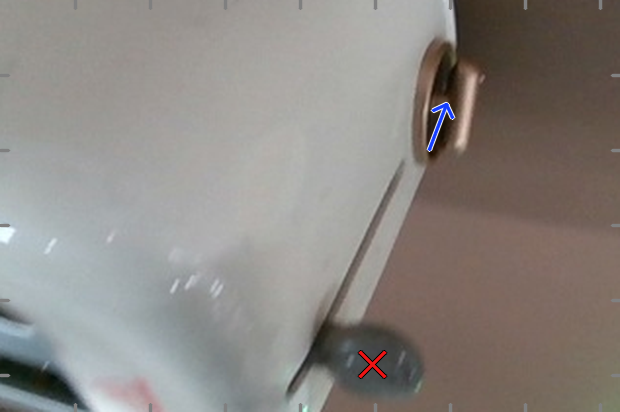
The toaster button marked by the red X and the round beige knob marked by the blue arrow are 0.095 m apart.
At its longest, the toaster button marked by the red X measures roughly 0.027 m.
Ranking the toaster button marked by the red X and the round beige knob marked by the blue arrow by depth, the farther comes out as the round beige knob.
